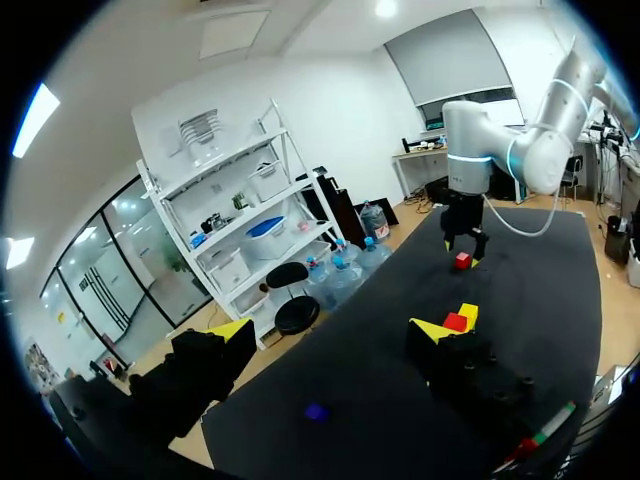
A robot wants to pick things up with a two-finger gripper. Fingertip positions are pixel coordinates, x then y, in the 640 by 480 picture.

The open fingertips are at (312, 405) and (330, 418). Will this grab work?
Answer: Yes

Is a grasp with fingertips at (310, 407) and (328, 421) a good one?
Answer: Yes

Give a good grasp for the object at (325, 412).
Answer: [[310, 429], [329, 399]]

